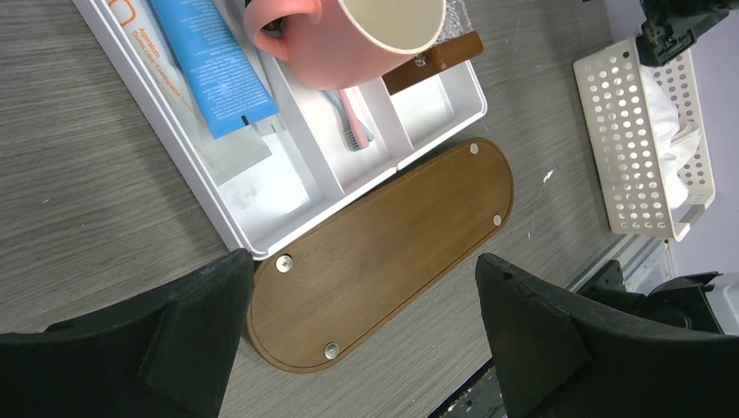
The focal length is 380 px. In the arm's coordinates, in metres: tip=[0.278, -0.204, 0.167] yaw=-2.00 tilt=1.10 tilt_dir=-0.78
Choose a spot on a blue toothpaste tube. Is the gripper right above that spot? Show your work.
Blue toothpaste tube: at (234, 100)
Where the gripper would land: (270, 256)
Gap right in the picture ≈ -0.028 m
Gap up in the picture ≈ 0.094 m
Picture right, in the arm's axes = (cos(yaw), sin(yaw)) = (cos(-2.00), sin(-2.00)) = (-0.416, -0.909)
Picture up, in the arm's axes = (-sin(yaw), cos(yaw)) = (0.909, -0.416)
Move = gap right × picture right + gap up × picture up = -0.028 × (-0.416, -0.909) + 0.094 × (0.909, -0.416) = (0.097, -0.014) m
New position = tip + move = (0.278, -0.204) + (0.097, -0.014) = (0.375, -0.218) m
Length of the move = √(0.097² + (-0.014)²) = 0.098 m
Lined up (within 0.02 m)? 0.098 ≥ 0.02, so no
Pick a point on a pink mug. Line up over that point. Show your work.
Pink mug: at (347, 39)
Where the gripper would land: (270, 256)
Gap right in the picture ≈ 0.016 m
Gap up in the picture ≈ 0.118 m
Picture right, in the arm's axes = (cos(yaw), sin(yaw)) = (cos(-2.00), sin(-2.00)) = (-0.416, -0.909)
Picture up, in the arm's axes = (-sin(yaw), cos(yaw)) = (0.909, -0.416)
Move = gap right × picture right + gap up × picture up = 0.016 × (-0.416, -0.909) + 0.118 × (0.909, -0.416) = (0.101, -0.064) m
New position = tip + move = (0.278, -0.204) + (0.101, -0.064) = (0.379, -0.268) m
Length of the move = √(0.101² + (-0.064)²) = 0.120 m
Lined up before moving (within 0.02 m)? 0.120 ≥ 0.02, so no
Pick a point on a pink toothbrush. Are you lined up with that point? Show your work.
Pink toothbrush: at (357, 143)
Where the gripper would land: (270, 256)
Gap right in the picture ≈ 0.078 m
Gap up in the picture ≈ 0.093 m
Picture right, in the arm's axes = (cos(yaw), sin(yaw)) = (cos(-2.00), sin(-2.00)) = (-0.416, -0.909)
Picture up, in the arm's axes = (-sin(yaw), cos(yaw)) = (0.909, -0.416)
Move = gap right × picture right + gap up × picture up = 0.078 × (-0.416, -0.909) + 0.093 × (0.909, -0.416) = (0.052, -0.110) m
New position = tip + move = (0.278, -0.204) + (0.052, -0.110) = (0.330, -0.314) m
Length of the move = √(0.052² + (-0.110)²) = 0.122 m
Lined up (within 0.02 m)? 0.122 ≥ 0.02, so no
